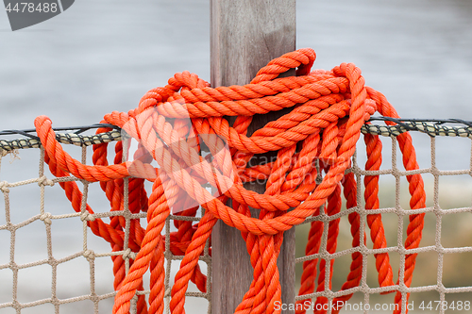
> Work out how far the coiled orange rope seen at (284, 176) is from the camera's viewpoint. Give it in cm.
Around 78.2 cm.
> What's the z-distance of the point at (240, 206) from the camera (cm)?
Around 78.7 cm.
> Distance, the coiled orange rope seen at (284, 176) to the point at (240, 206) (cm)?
Around 6.6 cm.
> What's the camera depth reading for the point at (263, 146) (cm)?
Around 77.3 cm.
